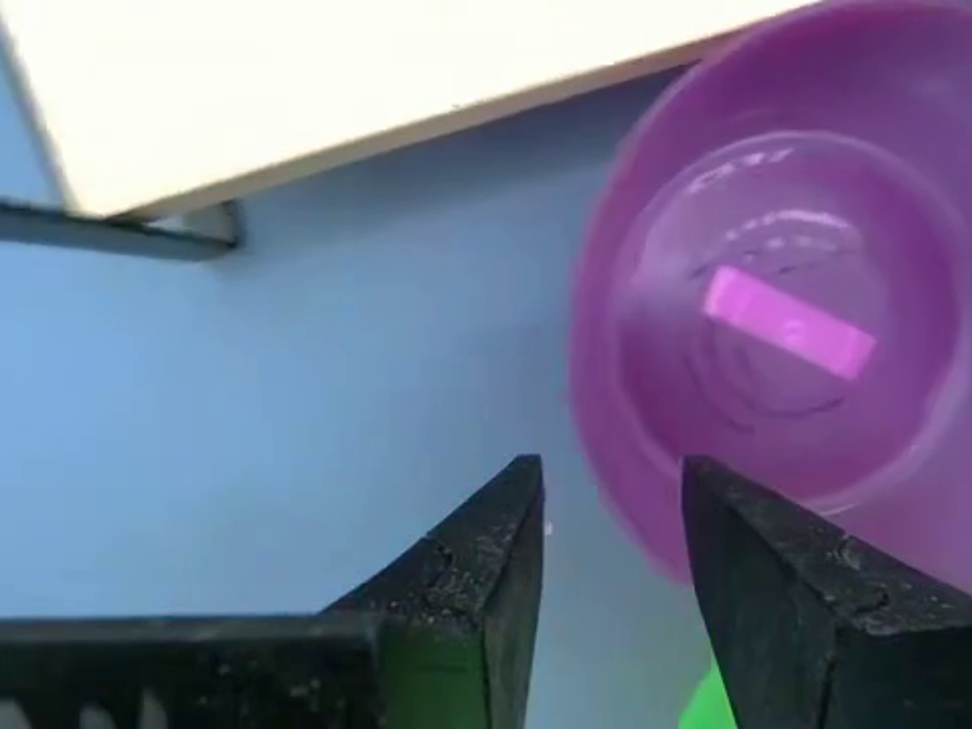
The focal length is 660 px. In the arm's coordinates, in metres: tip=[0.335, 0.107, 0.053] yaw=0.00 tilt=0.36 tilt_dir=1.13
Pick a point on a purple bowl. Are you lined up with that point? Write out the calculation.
Purple bowl: at (873, 304)
Where the gripper would land: (555, 438)
Gap right in the picture ≈ 0.073 m
Gap up in the picture ≈ 0.034 m
Picture right, in the arm's axes = (cos(yaw), sin(yaw)) = (cos(0.00), sin(0.00)) = (1.000, 0.000)
Picture up, in the arm's axes = (-sin(yaw), cos(yaw)) = (0.000, 1.000)
Move = gap right * picture right + gap up * picture up = 0.073 * (1.000, 0.000) + 0.034 * (0.000, 1.000) = (0.073, 0.034) m
Target = tip + move = (0.335, 0.107) + (0.073, 0.034) = (0.408, 0.141) m
Length of the move = sqrt(0.073^2 + 0.034^2) = 0.081 m
Lined up (within 0.02 m)? 0.081 >= 0.02, so no
